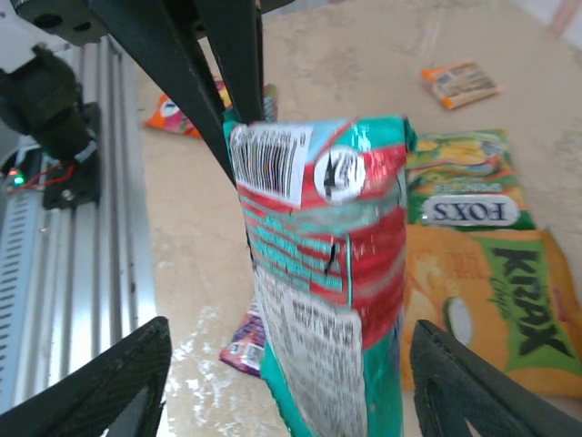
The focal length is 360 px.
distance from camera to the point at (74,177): 468 millimeters
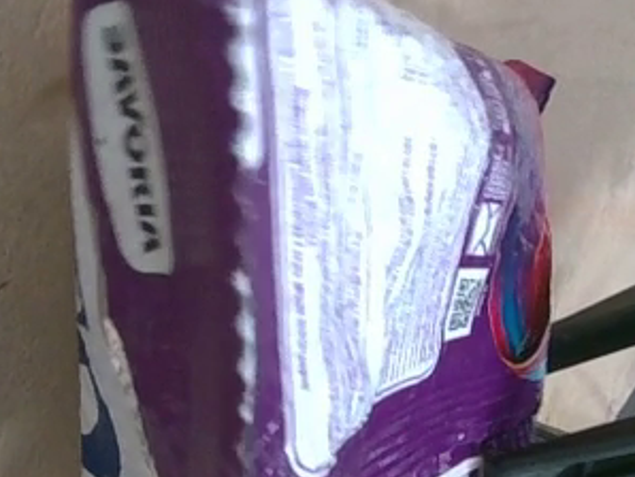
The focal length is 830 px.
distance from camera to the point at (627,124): 298 millimeters
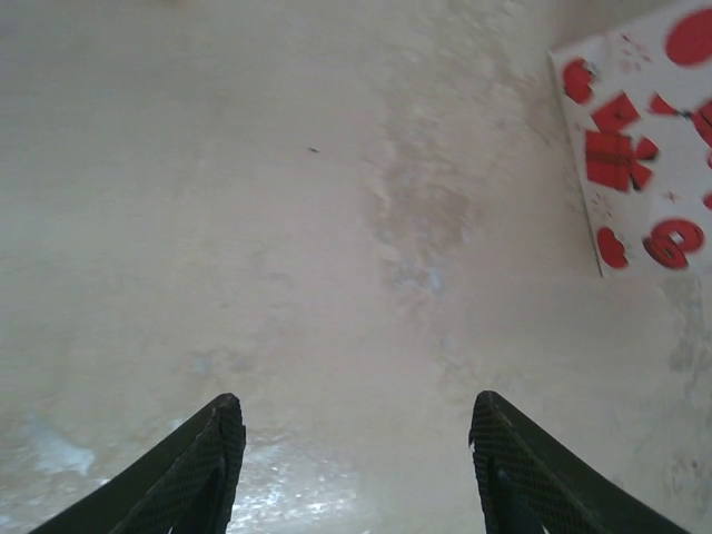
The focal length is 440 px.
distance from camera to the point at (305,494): 246 millimeters
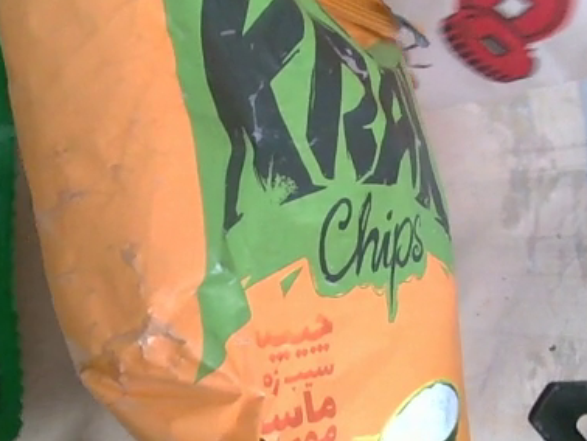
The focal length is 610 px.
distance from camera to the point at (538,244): 456 millimeters
